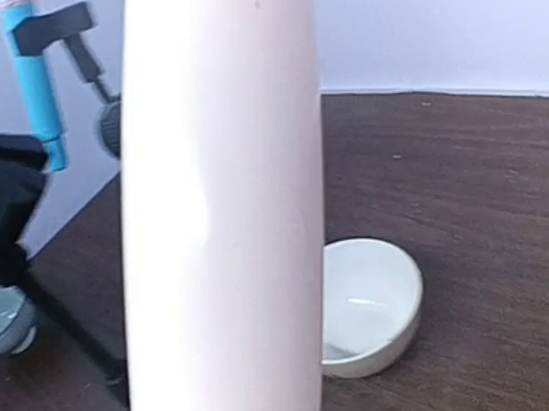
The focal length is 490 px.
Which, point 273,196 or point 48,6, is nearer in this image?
point 273,196

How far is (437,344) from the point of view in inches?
14.44

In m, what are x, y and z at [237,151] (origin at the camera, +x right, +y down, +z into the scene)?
(-0.005, -0.007, 0.067)

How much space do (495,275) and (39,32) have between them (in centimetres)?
44.7

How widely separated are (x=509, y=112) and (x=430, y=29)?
6.03 inches

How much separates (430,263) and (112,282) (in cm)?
38.7

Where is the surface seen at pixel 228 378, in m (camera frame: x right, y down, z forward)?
(-0.006, 0.024, 0.066)

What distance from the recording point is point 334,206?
1.785ft

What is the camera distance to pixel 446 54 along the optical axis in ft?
2.006

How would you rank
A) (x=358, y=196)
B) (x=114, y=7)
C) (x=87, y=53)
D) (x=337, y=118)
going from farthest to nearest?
(x=114, y=7) > (x=337, y=118) > (x=358, y=196) > (x=87, y=53)

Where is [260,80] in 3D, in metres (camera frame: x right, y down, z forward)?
(-0.002, -0.018, 0.068)

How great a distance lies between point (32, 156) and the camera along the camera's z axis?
18.9cm

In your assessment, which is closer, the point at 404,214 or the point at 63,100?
the point at 404,214

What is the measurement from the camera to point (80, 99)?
2.655 ft

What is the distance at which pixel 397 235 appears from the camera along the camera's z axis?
0.474m

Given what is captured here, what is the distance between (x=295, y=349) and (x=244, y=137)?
32 millimetres

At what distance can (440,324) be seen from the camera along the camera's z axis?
0.381 metres

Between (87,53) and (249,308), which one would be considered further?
(87,53)

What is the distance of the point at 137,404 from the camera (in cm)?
7.0

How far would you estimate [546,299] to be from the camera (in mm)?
351

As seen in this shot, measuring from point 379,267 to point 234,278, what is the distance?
1.106 ft

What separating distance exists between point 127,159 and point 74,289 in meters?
0.611

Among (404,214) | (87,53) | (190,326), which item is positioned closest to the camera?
(190,326)
